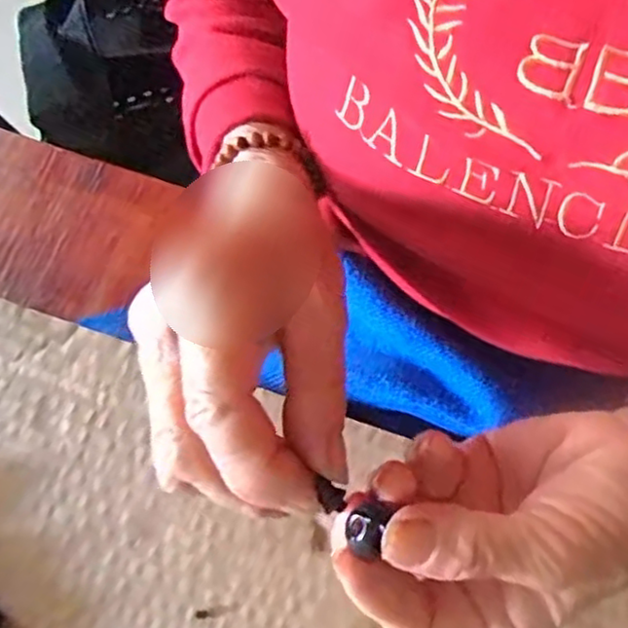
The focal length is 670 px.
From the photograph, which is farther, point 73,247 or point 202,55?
point 73,247

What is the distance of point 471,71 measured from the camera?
0.627 ft

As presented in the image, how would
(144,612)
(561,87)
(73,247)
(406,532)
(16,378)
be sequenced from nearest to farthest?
(561,87)
(406,532)
(144,612)
(16,378)
(73,247)

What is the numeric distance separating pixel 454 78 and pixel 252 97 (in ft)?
0.40

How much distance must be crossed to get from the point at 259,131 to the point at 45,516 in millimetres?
190

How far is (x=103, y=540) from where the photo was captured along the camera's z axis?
0.987 feet

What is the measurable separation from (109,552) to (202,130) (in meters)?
0.19

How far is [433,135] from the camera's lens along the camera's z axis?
0.22 meters

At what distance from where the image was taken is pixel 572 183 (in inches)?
7.92

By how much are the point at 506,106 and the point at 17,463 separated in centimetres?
25.7

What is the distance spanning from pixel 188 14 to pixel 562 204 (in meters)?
0.22

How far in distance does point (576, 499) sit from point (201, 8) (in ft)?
0.89

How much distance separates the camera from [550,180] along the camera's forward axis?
0.20m

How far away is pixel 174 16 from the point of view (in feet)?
1.12

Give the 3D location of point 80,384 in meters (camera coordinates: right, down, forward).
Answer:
(-0.107, 0.032, 0.321)

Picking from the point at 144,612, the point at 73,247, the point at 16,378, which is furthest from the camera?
the point at 73,247

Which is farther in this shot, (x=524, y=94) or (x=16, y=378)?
(x=16, y=378)

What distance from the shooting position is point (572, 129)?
0.615 ft

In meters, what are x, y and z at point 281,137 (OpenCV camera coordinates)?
(-0.013, -0.072, 0.270)

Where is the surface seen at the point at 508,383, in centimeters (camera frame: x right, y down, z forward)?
(8.9, 3.1, 29.8)

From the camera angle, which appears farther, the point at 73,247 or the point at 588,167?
the point at 73,247

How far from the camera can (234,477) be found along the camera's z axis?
0.19 meters

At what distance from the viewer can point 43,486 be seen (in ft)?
1.01
